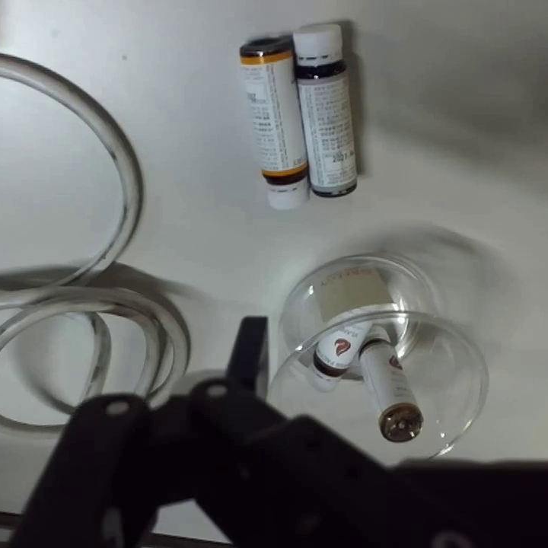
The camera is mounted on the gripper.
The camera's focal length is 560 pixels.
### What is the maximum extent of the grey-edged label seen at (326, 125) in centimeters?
It measures roughly 5.4 centimetres.

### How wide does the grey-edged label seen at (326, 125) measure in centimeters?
2.4 centimetres wide.

